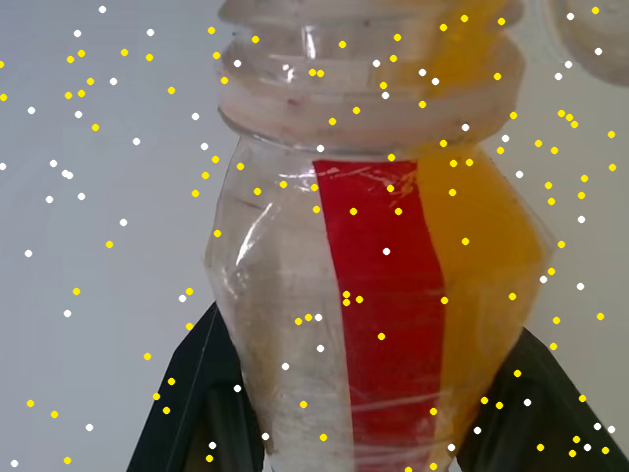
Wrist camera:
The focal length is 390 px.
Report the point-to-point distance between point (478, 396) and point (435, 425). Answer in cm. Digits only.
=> 0.8
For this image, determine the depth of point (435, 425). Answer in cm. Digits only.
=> 6.4
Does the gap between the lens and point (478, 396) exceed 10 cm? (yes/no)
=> No.
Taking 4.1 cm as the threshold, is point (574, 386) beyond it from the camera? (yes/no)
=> Yes.
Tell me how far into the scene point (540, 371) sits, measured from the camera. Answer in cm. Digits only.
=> 6.2
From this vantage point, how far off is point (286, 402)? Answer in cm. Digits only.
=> 6.5
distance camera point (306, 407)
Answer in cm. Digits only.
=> 6.4
